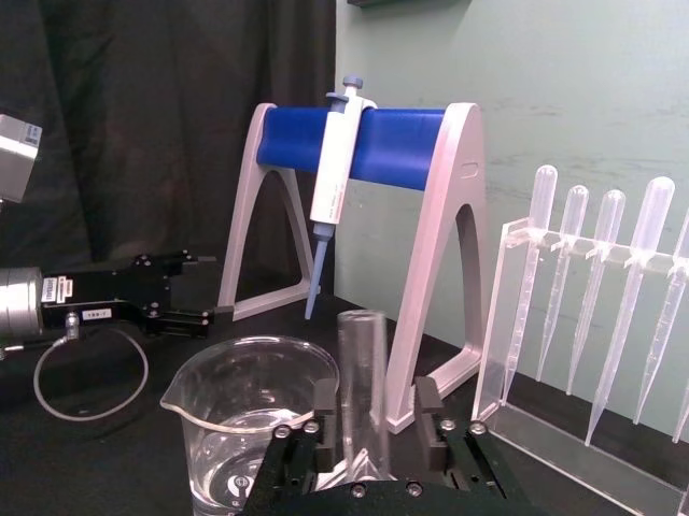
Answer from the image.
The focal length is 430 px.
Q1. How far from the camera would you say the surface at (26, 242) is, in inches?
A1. approximately 26.6 in

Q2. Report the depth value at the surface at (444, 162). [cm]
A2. approximately 33.4 cm

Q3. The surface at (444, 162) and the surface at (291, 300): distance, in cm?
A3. approximately 37.4 cm

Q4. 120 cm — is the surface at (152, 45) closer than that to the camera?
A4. yes

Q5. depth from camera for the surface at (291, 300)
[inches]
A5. approximately 25.3 in

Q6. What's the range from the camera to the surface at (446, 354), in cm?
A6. approximately 51.4 cm

